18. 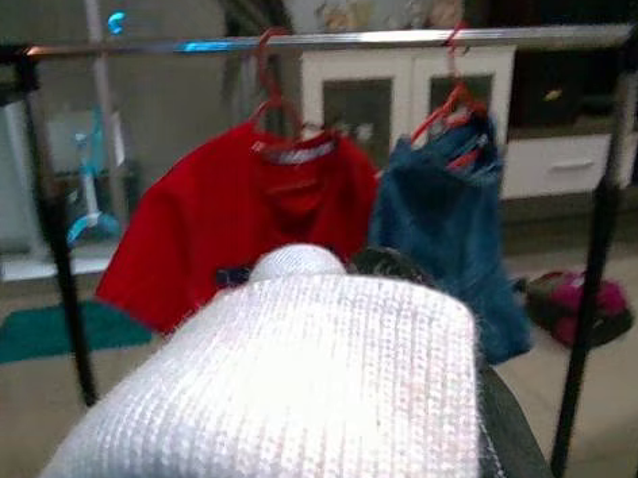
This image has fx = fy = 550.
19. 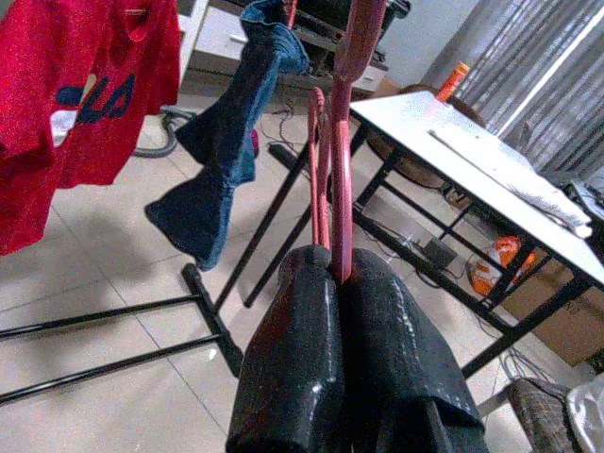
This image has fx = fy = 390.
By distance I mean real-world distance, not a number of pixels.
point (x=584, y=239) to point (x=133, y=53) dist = 44.0 inches
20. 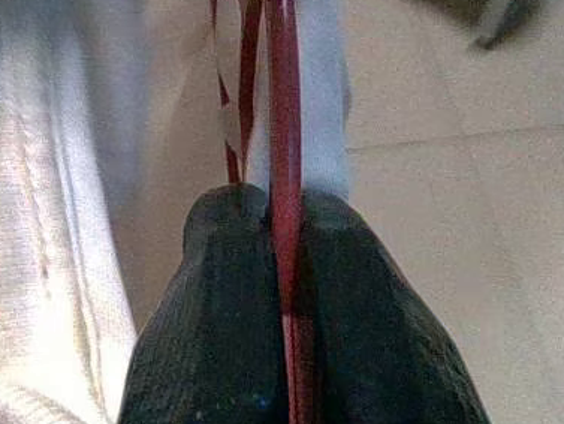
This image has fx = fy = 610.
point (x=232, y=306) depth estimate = 2.6 inches
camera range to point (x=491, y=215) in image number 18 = 26.8 inches
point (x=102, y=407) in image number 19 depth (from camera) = 29.6 inches
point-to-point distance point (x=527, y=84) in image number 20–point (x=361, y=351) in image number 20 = 39.8 inches
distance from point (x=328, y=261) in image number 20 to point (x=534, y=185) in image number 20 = 36.1 inches
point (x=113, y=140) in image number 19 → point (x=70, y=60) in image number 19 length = 9.5 inches
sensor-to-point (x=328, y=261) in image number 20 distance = 2.9 inches
